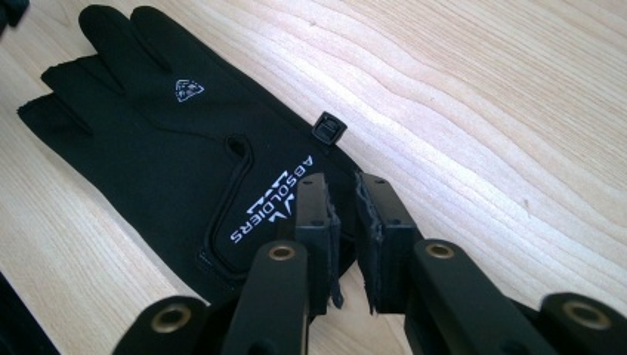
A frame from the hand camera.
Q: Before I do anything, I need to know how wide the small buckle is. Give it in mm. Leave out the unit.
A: 14
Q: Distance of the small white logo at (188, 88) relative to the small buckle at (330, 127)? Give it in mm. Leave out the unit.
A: 78
